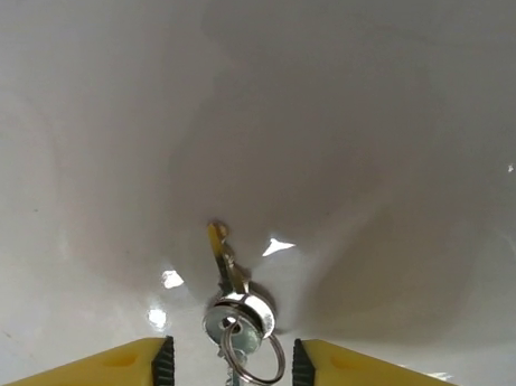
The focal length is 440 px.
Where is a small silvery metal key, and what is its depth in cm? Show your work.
Position in the image: (238, 320)
Opposite edges: (203, 318), (265, 294)
Size in pixels = sqrt((265 - 203)**2 + (318 - 294)**2) = 66 px
Real size ~ 1.6 cm
Distance from the camera = focal length * real size / size in pixels = 440 * 1.6 / 66 = 10.7 cm
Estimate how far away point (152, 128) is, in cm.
8.5
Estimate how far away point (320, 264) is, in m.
0.091
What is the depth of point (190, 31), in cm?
7.5
